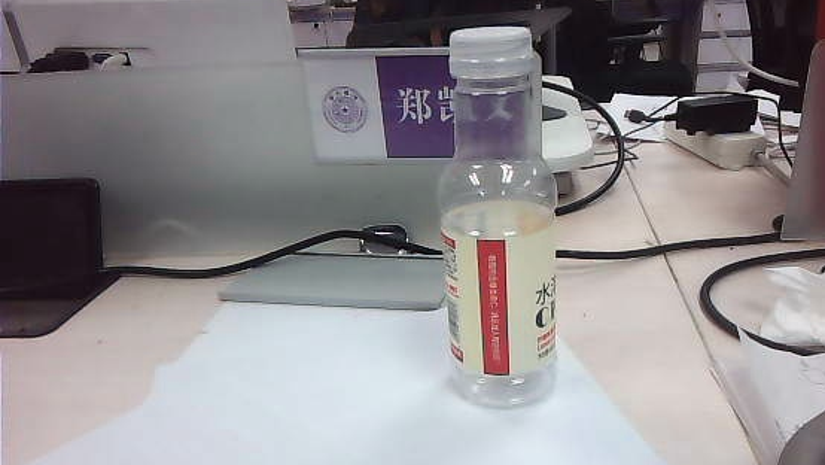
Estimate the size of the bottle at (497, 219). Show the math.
True size: about 20.1 cm
Edges: (497, 27), (497, 406)
Apparent size = 406 - 27 = 379 px
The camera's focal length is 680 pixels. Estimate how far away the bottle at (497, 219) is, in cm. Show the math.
Depth = focal length * true size / apparent size = 680 * 20.1 / 379 = 36.1 cm
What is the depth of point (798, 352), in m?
0.430
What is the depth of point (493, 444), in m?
0.365
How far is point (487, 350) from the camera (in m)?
0.376
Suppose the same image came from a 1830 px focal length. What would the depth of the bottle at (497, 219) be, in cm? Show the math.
Depth = focal length * true size / apparent size = 1830 * 20.1 / 379 = 97.1 cm
